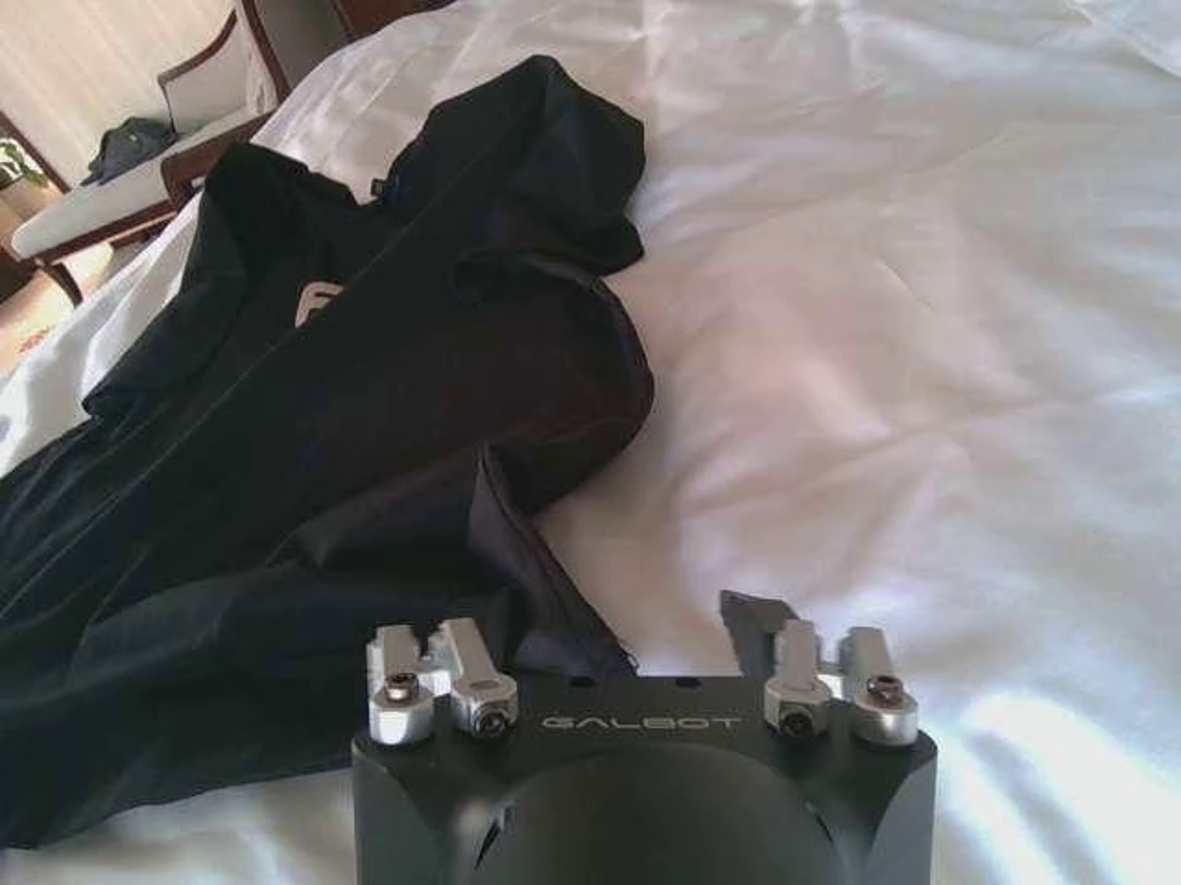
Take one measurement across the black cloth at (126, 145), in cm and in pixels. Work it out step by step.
Physical span ≈ 45.0 cm
Endpoints: (89, 166), (167, 123)
Span in pixels = √((167 − 89)² + (166 − 123)²) = 89 px
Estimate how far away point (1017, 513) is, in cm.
21.8
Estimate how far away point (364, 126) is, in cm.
87.6
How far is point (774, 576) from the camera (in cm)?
24.2
